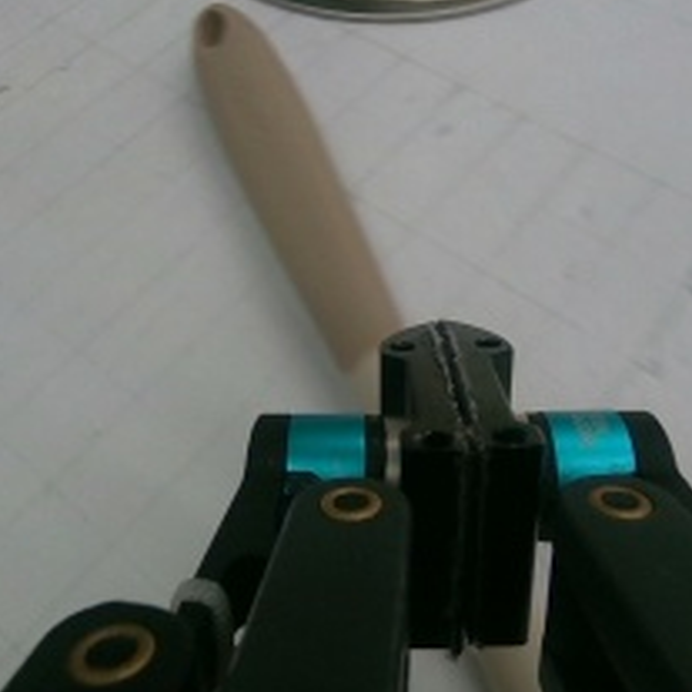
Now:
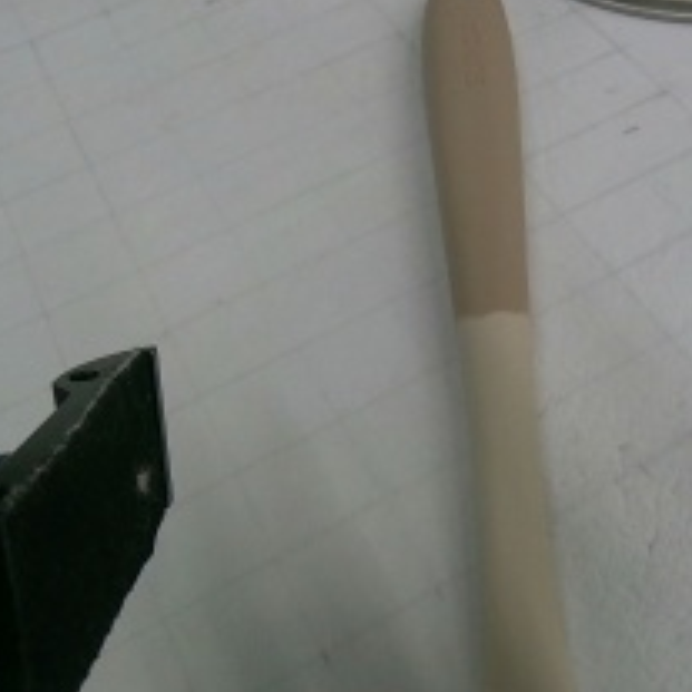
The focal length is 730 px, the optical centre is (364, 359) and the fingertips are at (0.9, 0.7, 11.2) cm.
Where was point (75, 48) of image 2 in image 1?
out of view
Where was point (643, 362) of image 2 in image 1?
[541, 346]
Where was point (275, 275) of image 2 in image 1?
[148, 384]
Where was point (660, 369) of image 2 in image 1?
[559, 347]
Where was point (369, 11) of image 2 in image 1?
[146, 83]
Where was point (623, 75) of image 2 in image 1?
[416, 81]
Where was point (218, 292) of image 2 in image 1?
[93, 423]
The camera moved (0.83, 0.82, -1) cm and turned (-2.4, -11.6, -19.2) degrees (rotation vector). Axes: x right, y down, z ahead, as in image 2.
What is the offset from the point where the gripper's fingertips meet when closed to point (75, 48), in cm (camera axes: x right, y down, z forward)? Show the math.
In image 1: out of view, so can't triangulate
Depth ≈ 21.5 cm
Right of the camera ≈ -8.6 cm
Down from the camera ≈ -9.3 cm
From the fingertips = (right, down, depth) - fingertips = (-8.6, -9.3, 21.5) - (0.9, 0.7, 11.2) = (-9.5, -10.0, 10.3) cm
Would closing now pinch that exact spot? no
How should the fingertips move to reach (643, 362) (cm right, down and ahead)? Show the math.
In image 1: (541, 346)
Lens distortion: small
Corrected for the turn = (541, 346) rotated by (2.4, 11.6, 19.2) degrees = (704, 403)
Disparity in x = 704 - 643 = 61 px
Pixels from centre = 704 - 364 = 340 px
Depth = (focal length · move right - pixels from centre · move ahead) / disparity = (730 · 0.83 - 340 · (-1)) / 61 = (605.9 - (-340)) / 61 = 945.9 / 61 = 15.5 cm
Right of the camera = (x - centre x) · depth / focal length = (643 - 364) · 15.5 / 730 = 5.9 cm
Down from the camera = (y - centre y) · depth / focal length = (362 - 359) · 15.5 / 730 = 0.1 cm
From the fingertips = (right, down, depth) - fingertips = (5.9, 0.1, 15.5) - (0.9, 0.7, 11.2) = (5.0, -0.6, 4.3) cm
Would closing now pinch that exact spot? no
